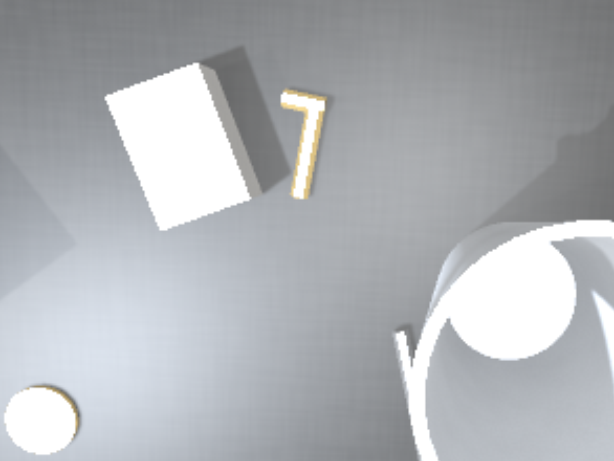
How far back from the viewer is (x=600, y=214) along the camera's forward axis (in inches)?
8.21

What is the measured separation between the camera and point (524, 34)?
205 millimetres

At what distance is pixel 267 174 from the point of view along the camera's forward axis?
22.3cm

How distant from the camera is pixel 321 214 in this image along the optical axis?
0.222m

